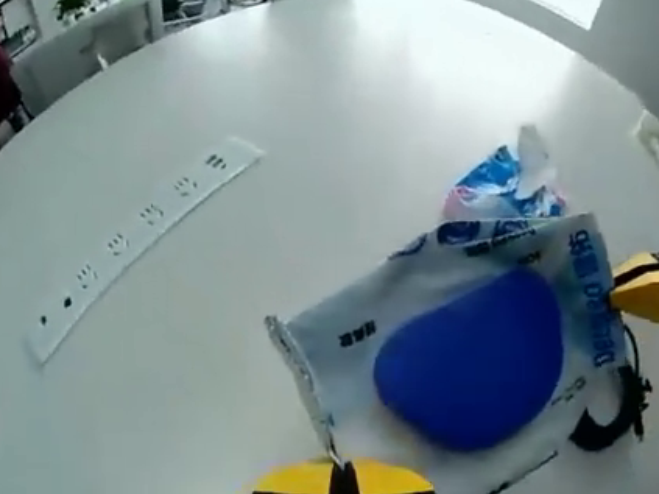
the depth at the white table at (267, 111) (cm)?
39.2 centimetres
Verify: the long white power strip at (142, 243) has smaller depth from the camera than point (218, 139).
Yes
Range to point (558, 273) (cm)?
15.1 centimetres
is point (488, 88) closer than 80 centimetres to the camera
Yes
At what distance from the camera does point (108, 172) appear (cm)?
36.1 centimetres
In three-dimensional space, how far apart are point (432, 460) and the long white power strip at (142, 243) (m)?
0.303 metres
